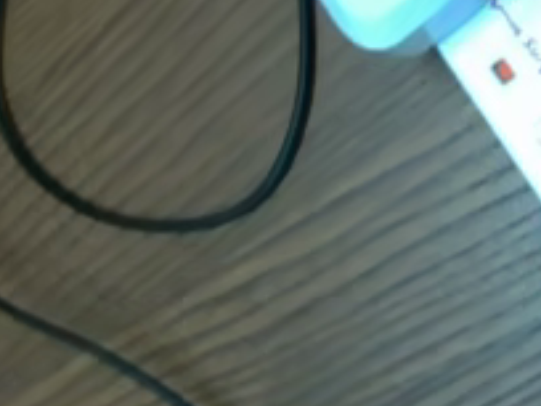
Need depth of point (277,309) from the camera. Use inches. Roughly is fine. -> 13 in
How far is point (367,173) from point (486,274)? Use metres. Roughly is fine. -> 0.05 m
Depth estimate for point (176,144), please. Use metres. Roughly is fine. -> 0.35 m
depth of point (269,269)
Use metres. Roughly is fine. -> 0.33 m
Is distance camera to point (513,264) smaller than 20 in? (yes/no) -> yes
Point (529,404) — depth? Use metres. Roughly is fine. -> 0.29 m
